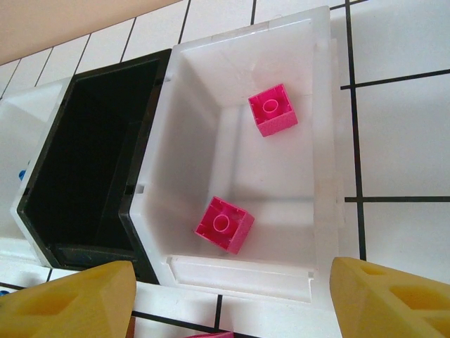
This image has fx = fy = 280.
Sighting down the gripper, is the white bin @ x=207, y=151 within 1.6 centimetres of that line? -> no
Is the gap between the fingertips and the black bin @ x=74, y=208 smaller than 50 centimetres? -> yes
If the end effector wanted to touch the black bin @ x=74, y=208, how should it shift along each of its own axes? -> 14 centimetres left, then 7 centimetres down, then 15 centimetres forward
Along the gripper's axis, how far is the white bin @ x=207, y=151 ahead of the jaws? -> 16 centimetres
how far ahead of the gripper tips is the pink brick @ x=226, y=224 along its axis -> 10 centimetres
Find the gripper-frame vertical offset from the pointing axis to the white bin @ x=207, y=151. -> 2 centimetres down
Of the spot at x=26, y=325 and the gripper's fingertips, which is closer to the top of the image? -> the gripper's fingertips
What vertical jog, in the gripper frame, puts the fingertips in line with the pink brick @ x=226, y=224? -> 6 centimetres down
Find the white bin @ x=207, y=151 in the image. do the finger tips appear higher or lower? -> lower
